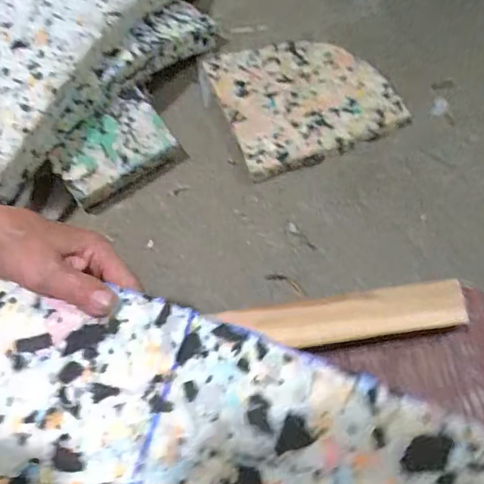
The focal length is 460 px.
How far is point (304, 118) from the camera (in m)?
0.678
